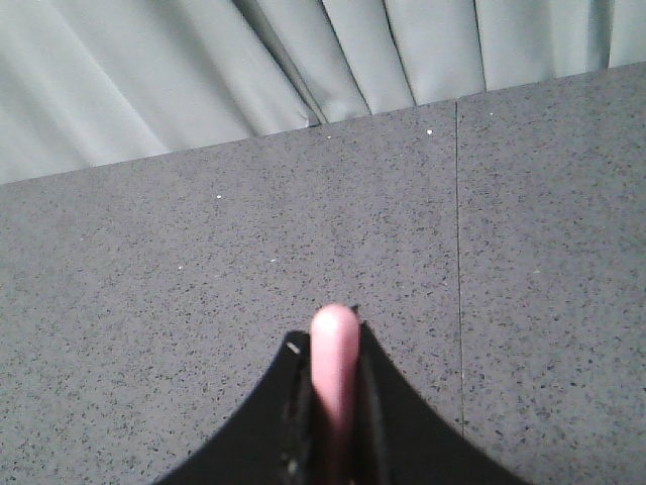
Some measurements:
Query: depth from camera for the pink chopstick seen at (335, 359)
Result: 9.2 centimetres
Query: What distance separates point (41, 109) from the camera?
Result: 62.5 centimetres
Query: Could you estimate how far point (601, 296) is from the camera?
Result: 30.8 centimetres
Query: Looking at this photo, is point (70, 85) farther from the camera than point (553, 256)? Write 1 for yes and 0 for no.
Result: 1
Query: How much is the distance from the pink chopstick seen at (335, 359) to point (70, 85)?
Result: 61.2 centimetres
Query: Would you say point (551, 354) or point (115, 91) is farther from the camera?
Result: point (115, 91)
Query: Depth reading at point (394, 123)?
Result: 51.2 centimetres
